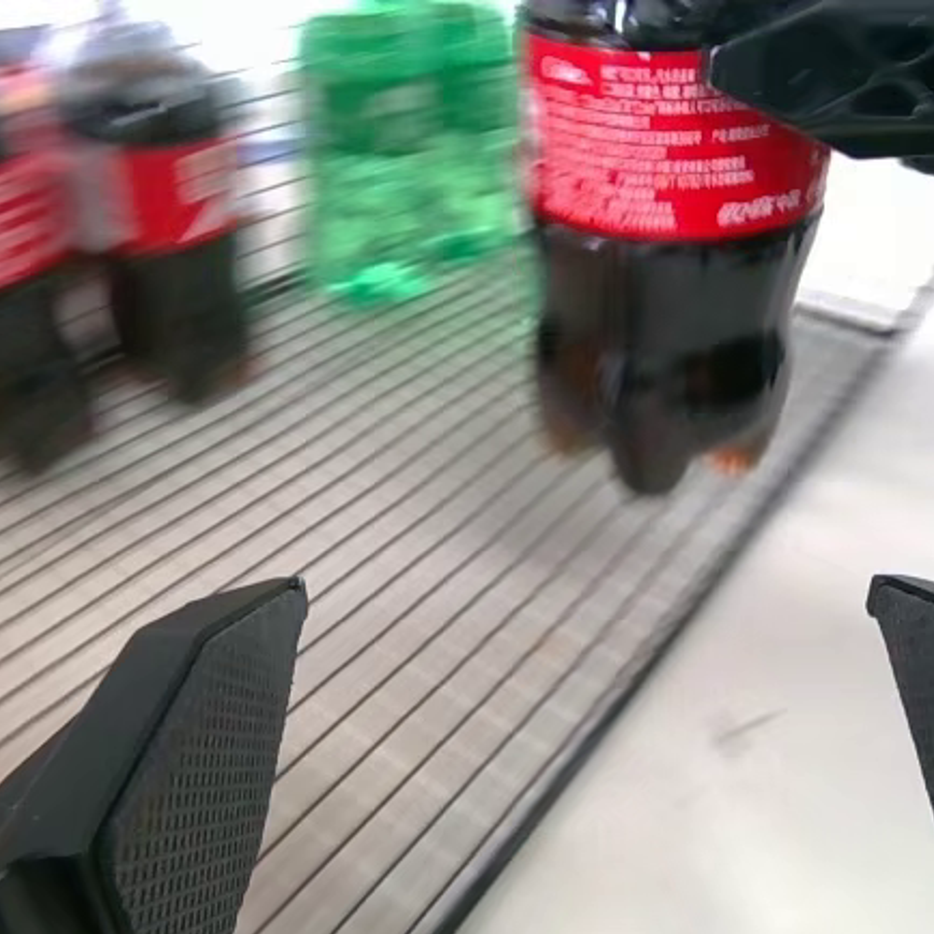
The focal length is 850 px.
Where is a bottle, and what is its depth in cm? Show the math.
Pixel: (676, 203)
Endpoints: (538, 249), (809, 241)
Size in pixels = sqrt((809 - 538)**2 + (249 - 241)**2) = 271 px
True size ~ 5.6 cm
Depth = focal length * true size / size in pixels = 850 * 5.6 / 271 = 17.6 cm
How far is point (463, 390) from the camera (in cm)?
34.7
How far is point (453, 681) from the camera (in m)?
0.23
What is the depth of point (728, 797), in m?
0.21
